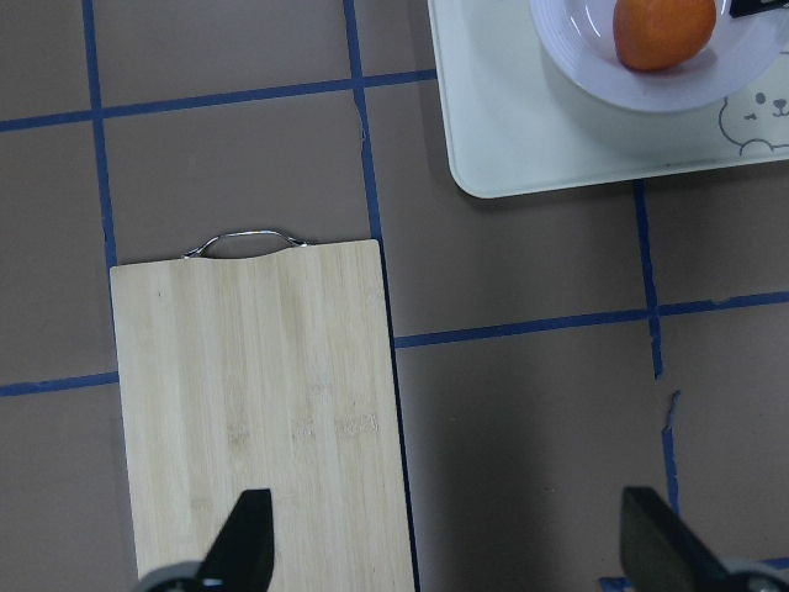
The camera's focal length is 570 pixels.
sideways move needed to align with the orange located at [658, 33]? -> 192 mm right.
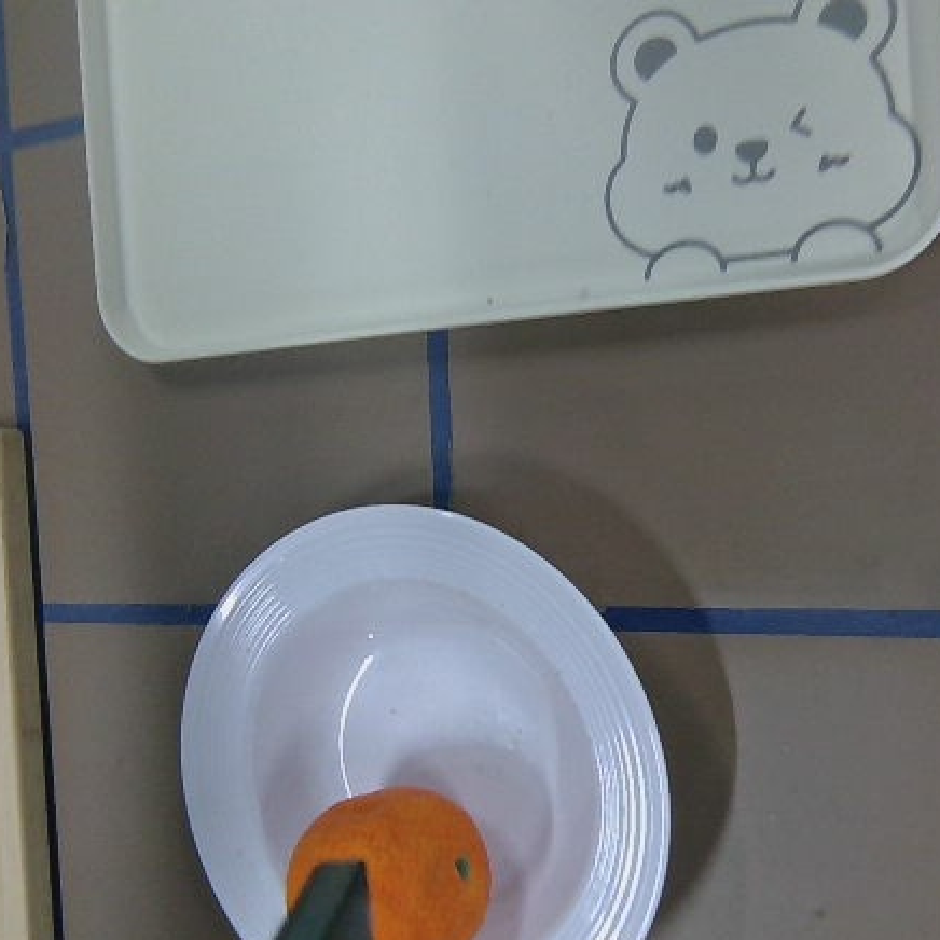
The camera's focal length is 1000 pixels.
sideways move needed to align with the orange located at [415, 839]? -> 80 mm left.
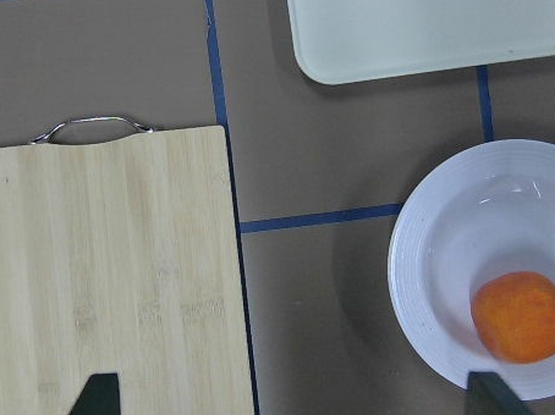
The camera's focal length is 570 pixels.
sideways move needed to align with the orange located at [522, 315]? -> 206 mm right.
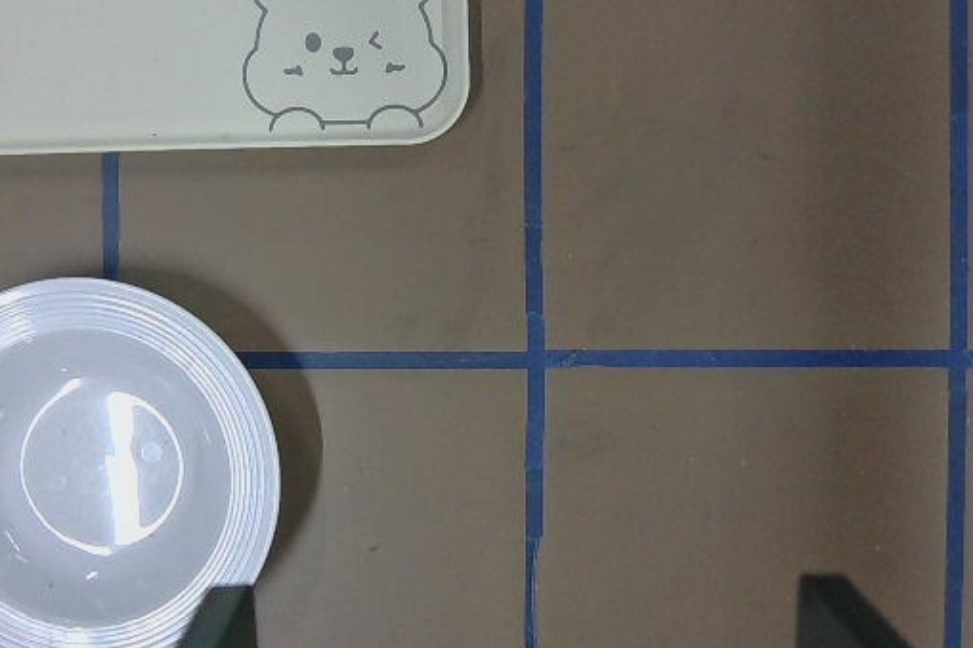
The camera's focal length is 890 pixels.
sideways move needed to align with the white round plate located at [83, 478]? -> 227 mm left.
